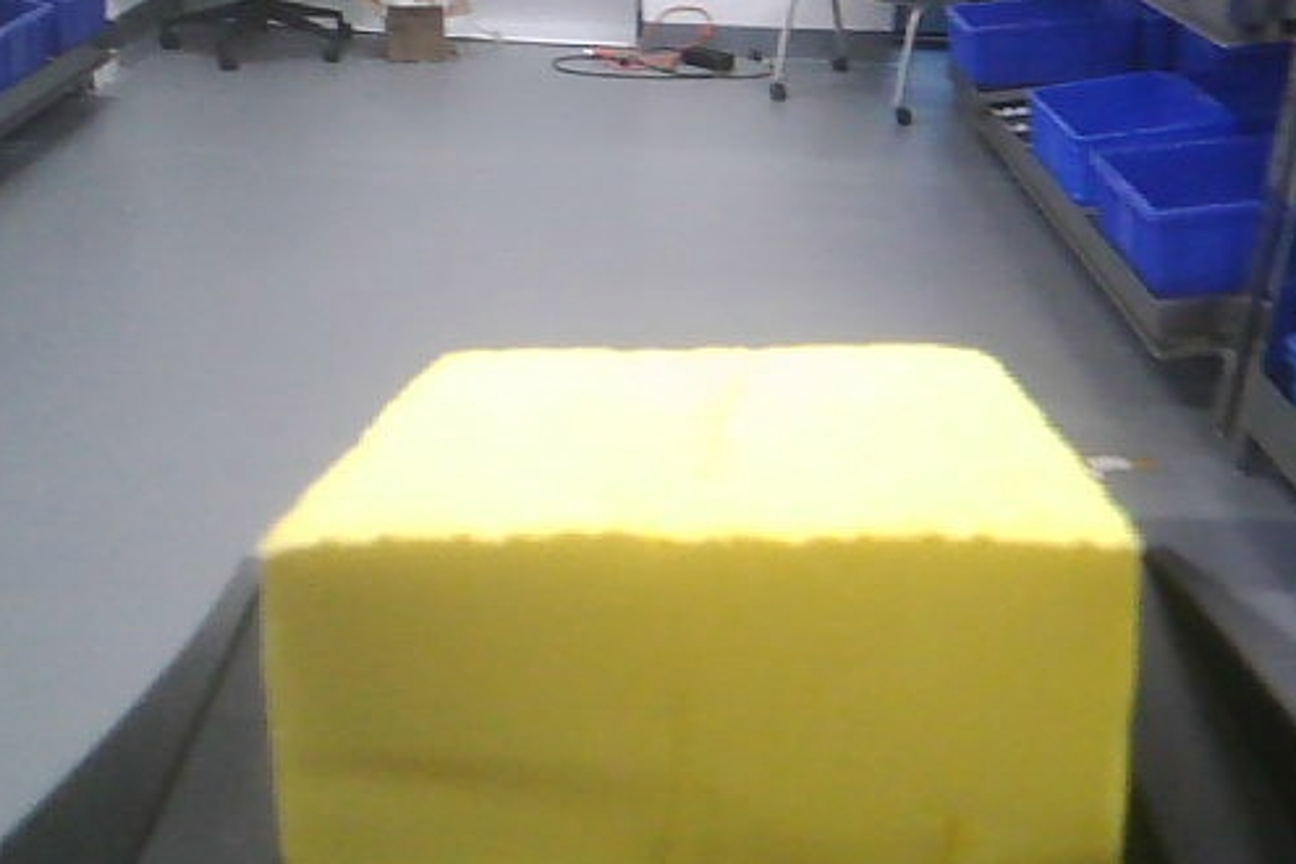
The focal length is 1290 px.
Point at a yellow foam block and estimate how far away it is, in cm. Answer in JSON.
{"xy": [702, 624], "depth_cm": 7.4}
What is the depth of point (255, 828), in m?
0.079
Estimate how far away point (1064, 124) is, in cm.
266.9
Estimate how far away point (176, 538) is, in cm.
176.7
